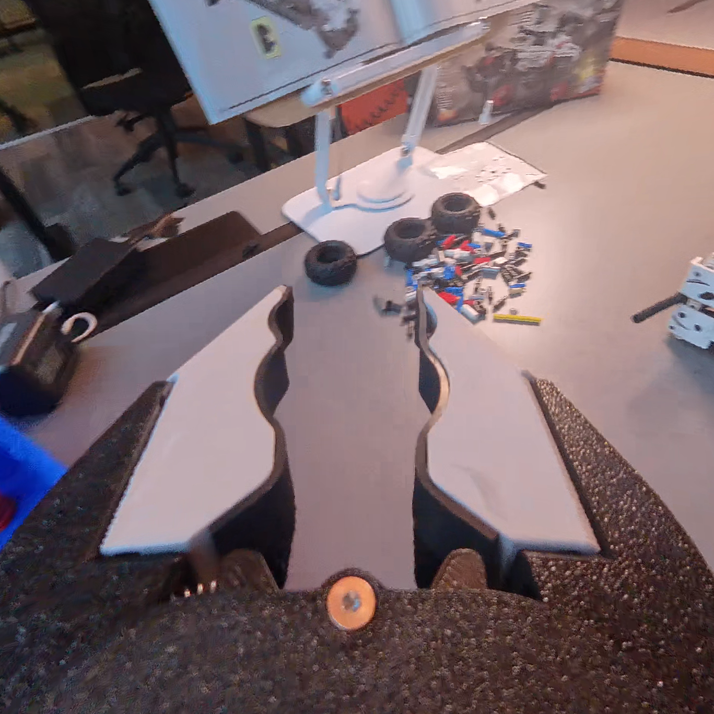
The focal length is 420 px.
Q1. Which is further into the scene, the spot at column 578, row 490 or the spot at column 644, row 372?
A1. spot at column 644, row 372

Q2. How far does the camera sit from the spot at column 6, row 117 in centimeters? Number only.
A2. 301.5

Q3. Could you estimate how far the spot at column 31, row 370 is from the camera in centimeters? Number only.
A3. 35.4

